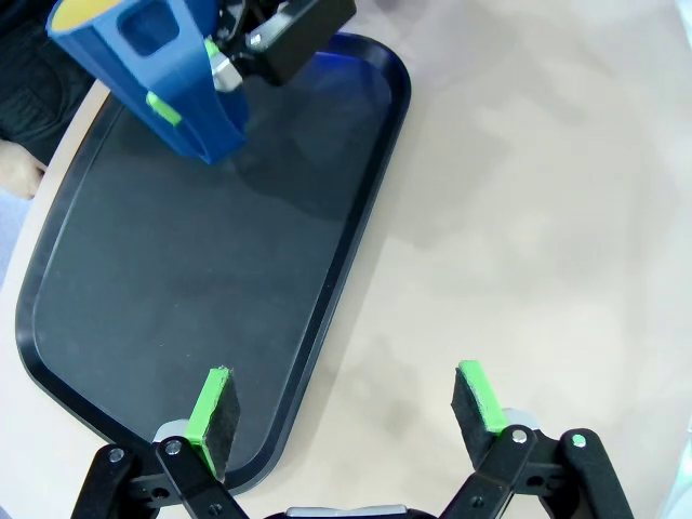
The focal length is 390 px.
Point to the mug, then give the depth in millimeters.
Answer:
(150, 81), 117 millimeters

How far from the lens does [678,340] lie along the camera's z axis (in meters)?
0.204

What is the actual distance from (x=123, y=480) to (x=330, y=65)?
29.4 centimetres

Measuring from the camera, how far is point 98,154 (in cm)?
29.2

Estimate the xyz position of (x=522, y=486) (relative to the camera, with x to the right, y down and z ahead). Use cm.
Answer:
(5.0, 6.2, 9.0)

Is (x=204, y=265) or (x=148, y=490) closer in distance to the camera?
(x=148, y=490)

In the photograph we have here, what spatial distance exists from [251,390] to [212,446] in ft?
0.427

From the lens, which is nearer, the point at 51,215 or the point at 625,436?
the point at 625,436

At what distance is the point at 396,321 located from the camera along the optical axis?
234 mm

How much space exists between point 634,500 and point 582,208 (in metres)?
0.215

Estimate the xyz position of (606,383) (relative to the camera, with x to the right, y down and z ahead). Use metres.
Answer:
(0.170, 0.076, 0.207)

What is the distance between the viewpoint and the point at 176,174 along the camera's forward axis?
273 mm

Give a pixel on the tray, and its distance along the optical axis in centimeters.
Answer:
(162, 303), 25.1 centimeters

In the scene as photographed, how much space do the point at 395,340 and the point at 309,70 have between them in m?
0.211

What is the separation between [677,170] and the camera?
22.9 centimetres

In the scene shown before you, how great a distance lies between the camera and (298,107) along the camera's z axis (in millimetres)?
272

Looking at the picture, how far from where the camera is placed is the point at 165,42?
12.1 centimetres

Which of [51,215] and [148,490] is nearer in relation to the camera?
[148,490]

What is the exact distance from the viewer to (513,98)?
25.8cm
